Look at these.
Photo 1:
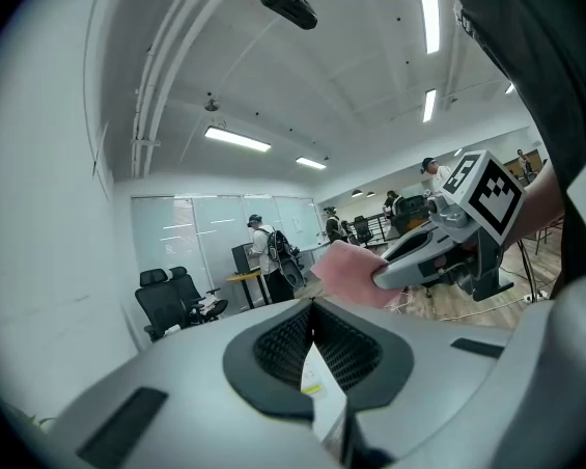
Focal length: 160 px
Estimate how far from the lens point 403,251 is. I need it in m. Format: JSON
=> {"answer_m": 0.18}
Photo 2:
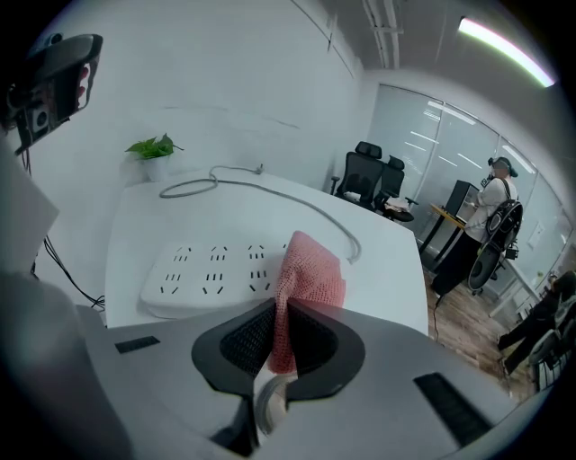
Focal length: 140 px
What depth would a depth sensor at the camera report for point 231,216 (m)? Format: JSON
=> {"answer_m": 0.27}
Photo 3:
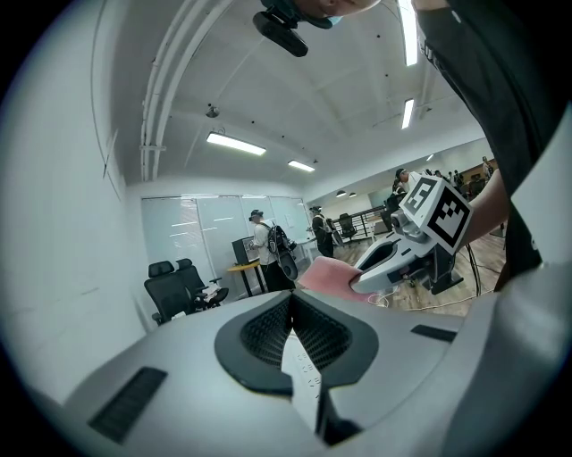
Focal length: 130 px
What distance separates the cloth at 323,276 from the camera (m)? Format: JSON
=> {"answer_m": 0.21}
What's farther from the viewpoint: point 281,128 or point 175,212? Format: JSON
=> {"answer": "point 281,128"}
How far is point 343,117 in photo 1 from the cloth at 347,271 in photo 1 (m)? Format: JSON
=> {"answer_m": 4.37}
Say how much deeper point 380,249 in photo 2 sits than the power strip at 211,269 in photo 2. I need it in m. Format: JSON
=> {"answer_m": 0.12}
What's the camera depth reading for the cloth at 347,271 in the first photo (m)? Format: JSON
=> {"answer_m": 0.20}
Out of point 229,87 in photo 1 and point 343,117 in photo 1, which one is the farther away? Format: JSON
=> {"answer": "point 343,117 in photo 1"}
